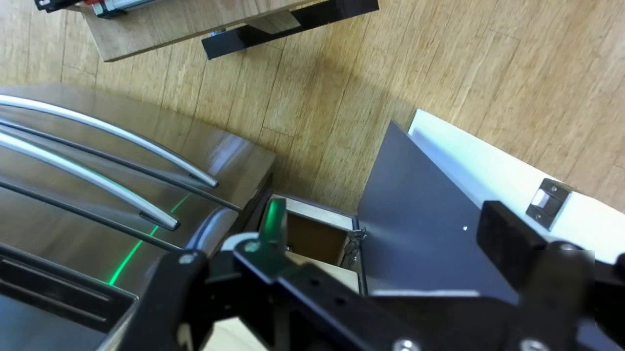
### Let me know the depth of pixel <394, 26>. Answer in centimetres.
~131.8 centimetres

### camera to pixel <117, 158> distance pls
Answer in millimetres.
~874 millimetres

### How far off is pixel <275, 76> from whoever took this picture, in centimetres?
~138.6 centimetres

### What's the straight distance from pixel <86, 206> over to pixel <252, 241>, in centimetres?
~67.2 centimetres

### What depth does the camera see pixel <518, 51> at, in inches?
~52.0 inches

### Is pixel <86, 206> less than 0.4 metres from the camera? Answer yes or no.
no

